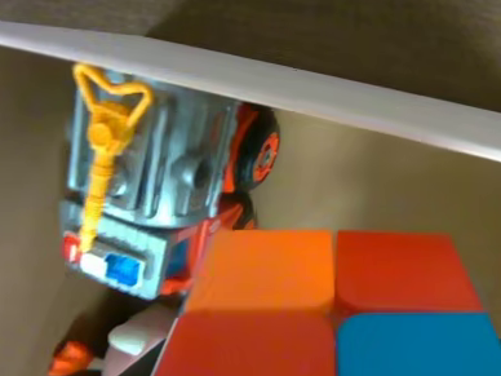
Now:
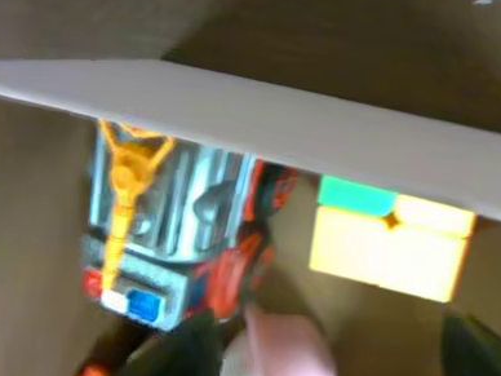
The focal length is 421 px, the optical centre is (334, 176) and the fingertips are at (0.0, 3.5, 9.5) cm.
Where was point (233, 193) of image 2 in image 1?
[212, 156]
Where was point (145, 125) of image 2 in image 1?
[121, 68]
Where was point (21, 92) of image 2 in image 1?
out of view
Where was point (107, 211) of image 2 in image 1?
[86, 173]
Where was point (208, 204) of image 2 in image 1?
[187, 167]
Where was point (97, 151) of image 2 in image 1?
[76, 112]
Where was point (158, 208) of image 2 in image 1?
[136, 170]
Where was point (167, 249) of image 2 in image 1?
[146, 212]
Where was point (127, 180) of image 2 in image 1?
[104, 137]
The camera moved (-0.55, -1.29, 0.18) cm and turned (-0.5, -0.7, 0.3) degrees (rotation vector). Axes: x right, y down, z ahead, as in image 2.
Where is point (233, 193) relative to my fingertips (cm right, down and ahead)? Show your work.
Same point in image 1: (212, 156)
Lens distortion: small
Without the rotation = (212, 156) rotated by (0.5, 0.7, -0.3) degrees = (217, 153)
Shift in y = 153 − 193 = -40 px
Pixels from centre = 153 − 176 = -23 px
Depth = (focal length × move down − pixels from centre × move ahead) / shift = (421 × (-1.29) − (-23) × 0.18) / (-40) = (-543.09 − (-4.14)) / (-40) = -538.95 / (-40) = 13.5 cm
Right of the camera = (x − centre x) × depth / focal length = (233 − 334) × 13.5 / 421 = -3.2 cm
Down from the camera = (y − centre y) × depth / focal length = (193 − 176) × 13.5 / 421 = 0.5 cm
From the fingertips = (right, down, depth) − fingertips = (-3.2, 0.5, 13.5) − (0.0, 3.5, 9.5) = (-3.2, -3.0, 4.0) cm
Would closing now pinch that exact spot? no
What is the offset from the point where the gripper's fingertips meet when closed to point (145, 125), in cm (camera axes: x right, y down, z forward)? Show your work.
Same point in image 1: (121, 68)
Lens distortion: small
Without the rotation = (121, 68) rotated by (0.5, 0.7, -0.3) degrees = (126, 66)
Shift in y = 66 − 125 = -59 px
Pixels from centre = 66 − 176 = -110 px
Depth = (focal length × move down − pixels from centre × move ahead) / shift = (421 × (-1.29) − (-110) × 0.18) / (-59) = (-543.09 − (-19.8)) / (-59) = -523.29 / (-59) = 8.9 cm
Right of the camera = (x − centre x) × depth / focal length = (145 − 334) × 8.9 / 421 = -4.0 cm
Down from the camera = (y − centre y) × depth / focal length = (125 − 176) × 8.9 / 421 = -1.1 cm
From the fingertips = (right, down, depth) − fingertips = (-4.0, -1.1, 8.9) − (0.0, 3.5, 9.5) = (-4.0, -4.6, -0.6) cm
Would closing now pinch that exact spot? no
